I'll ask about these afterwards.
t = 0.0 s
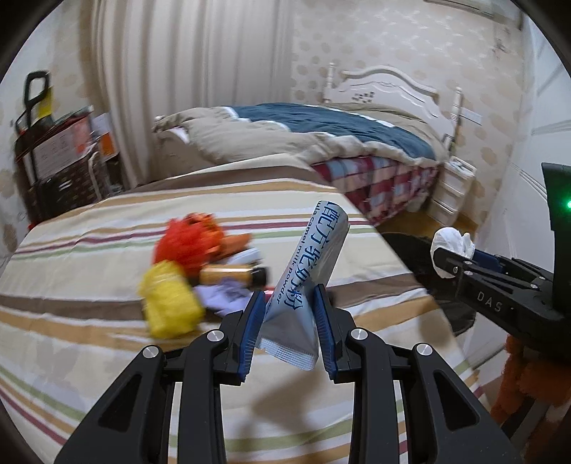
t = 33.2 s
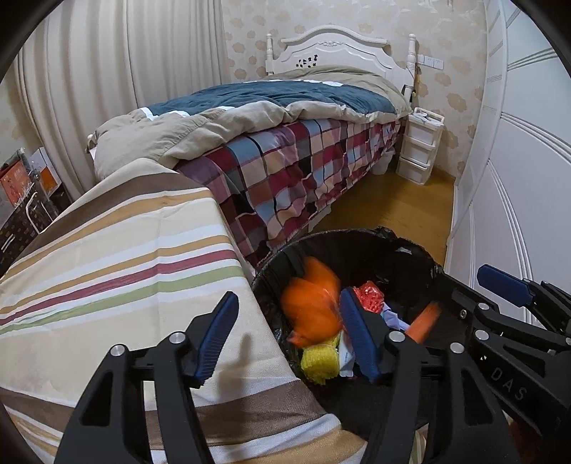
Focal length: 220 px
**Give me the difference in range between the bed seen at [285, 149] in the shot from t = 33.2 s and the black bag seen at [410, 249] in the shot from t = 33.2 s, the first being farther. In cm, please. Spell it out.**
Twenty-five centimetres.

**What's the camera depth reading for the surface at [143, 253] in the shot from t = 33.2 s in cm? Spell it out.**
Eighteen centimetres.

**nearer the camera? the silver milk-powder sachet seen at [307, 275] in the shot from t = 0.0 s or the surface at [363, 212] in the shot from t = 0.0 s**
The silver milk-powder sachet seen at [307, 275] in the shot from t = 0.0 s.

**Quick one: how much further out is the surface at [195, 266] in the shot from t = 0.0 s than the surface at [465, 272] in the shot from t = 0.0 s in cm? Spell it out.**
Nine centimetres.

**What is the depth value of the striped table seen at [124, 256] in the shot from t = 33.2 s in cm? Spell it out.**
Eighteen centimetres.

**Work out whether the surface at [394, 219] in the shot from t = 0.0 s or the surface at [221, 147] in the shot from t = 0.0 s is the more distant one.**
The surface at [394, 219] in the shot from t = 0.0 s.

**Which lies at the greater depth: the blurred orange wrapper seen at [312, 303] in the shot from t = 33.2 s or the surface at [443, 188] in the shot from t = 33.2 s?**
The surface at [443, 188] in the shot from t = 33.2 s.

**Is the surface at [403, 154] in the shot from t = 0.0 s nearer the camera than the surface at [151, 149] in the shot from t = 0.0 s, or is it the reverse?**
The surface at [403, 154] in the shot from t = 0.0 s.

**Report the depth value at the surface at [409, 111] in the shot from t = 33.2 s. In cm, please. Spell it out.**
One hundred twenty-two centimetres.

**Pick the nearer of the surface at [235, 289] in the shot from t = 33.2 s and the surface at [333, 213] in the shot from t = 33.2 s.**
The surface at [235, 289] in the shot from t = 33.2 s.

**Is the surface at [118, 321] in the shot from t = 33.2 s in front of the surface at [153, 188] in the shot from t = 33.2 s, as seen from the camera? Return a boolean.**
True

